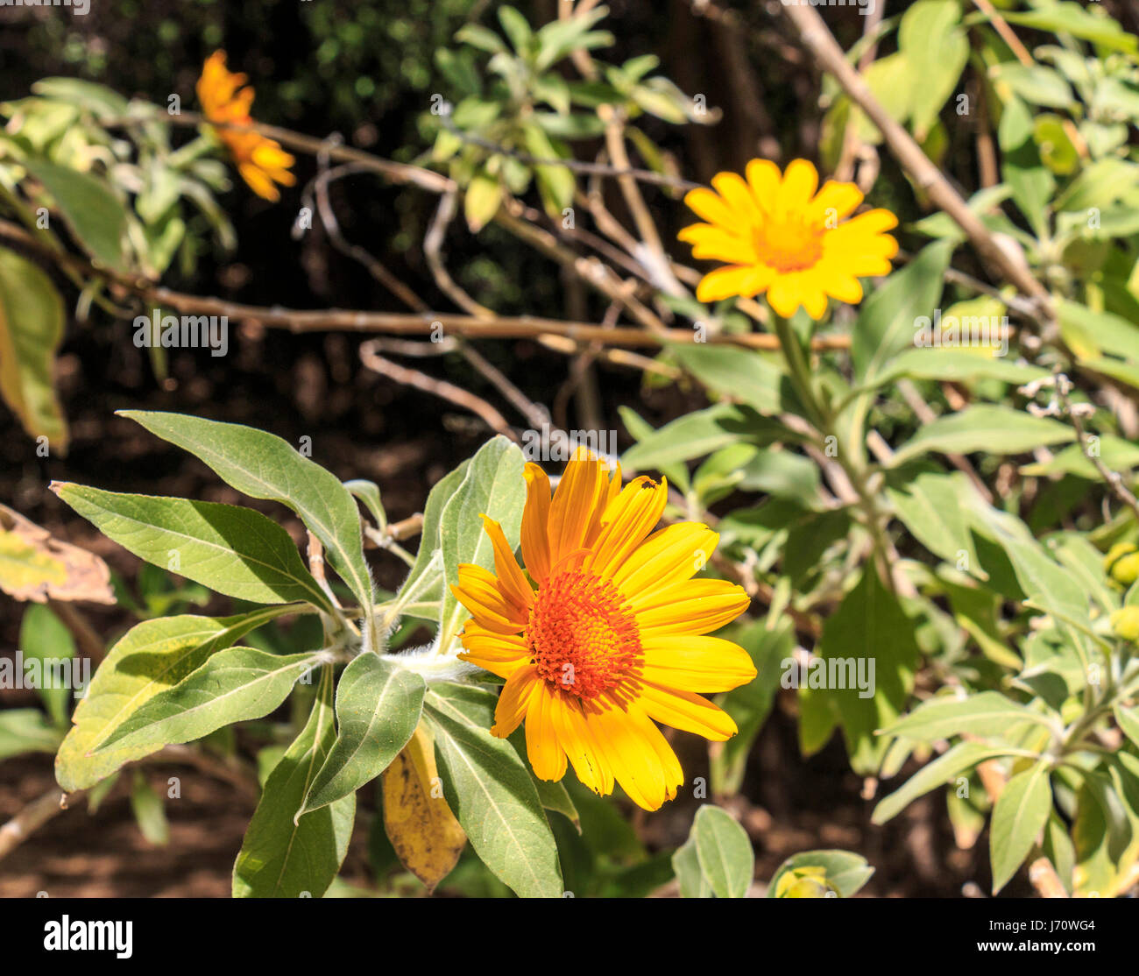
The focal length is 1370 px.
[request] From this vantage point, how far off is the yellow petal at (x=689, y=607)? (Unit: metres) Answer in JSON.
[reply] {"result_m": 0.317}
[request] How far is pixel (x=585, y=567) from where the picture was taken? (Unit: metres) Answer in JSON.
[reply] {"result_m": 0.316}
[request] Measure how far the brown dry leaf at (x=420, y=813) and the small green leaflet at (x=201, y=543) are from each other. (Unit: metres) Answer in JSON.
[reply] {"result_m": 0.084}
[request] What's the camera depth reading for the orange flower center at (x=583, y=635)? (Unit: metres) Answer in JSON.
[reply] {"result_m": 0.305}
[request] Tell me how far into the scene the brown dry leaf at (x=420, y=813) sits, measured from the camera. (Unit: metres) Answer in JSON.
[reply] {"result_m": 0.331}
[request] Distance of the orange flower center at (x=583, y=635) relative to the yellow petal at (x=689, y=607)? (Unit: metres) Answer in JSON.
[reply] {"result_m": 0.027}
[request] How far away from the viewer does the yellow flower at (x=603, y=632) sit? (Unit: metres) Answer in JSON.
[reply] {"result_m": 0.308}
